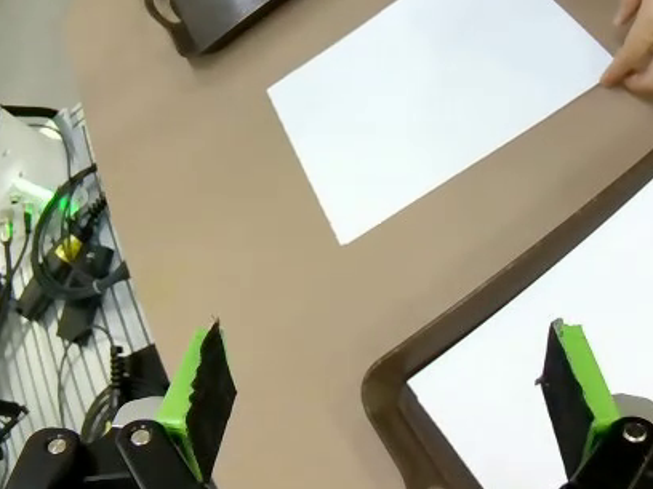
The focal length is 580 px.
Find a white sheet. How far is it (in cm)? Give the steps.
Location: (474, 55)
Edge pixels: (304, 169), (554, 2)
Apparent size = √((554 − 304)² + (169 − 2)²) = 301 px
Actual size ≈ 29.8 cm
Depth = focal length × actual size ÷ apparent size = 580 × 29.8 ÷ 301 = 57.4 cm
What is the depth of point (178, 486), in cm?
8.0
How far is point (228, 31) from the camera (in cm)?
64.6
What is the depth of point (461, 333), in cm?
42.7
